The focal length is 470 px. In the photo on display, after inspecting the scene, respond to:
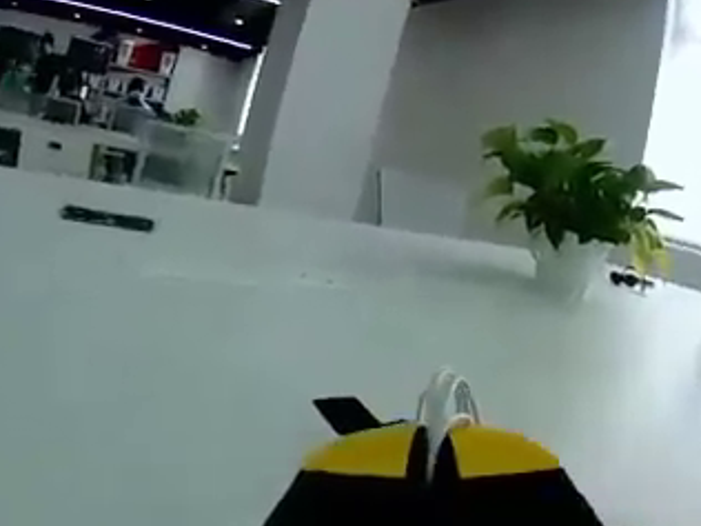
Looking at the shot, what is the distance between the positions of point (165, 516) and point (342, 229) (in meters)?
0.965

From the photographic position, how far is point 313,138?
9.461 ft

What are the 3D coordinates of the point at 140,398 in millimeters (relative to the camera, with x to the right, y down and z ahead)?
(-134, 87, 267)

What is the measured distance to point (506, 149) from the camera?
0.922m

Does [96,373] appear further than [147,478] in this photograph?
Yes

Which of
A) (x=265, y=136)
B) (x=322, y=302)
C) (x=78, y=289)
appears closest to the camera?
(x=78, y=289)

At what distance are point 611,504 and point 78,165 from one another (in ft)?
7.913

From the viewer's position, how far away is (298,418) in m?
0.297

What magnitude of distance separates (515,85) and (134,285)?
10.079 ft

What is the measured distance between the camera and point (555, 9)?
260.6 centimetres

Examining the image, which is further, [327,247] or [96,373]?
[327,247]

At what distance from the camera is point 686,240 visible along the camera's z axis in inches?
76.02

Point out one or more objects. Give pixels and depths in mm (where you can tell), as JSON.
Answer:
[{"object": "white earphone cable", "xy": [444, 393]}, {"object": "potted plant", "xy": [577, 203], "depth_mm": 814}, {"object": "strap", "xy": [344, 416], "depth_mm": 308}]

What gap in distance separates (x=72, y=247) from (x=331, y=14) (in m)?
2.654

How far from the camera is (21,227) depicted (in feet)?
1.624

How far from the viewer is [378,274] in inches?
29.33

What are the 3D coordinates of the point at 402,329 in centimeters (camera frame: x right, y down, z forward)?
(5.7, 7.4, 51.6)

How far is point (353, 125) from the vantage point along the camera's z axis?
2969 mm
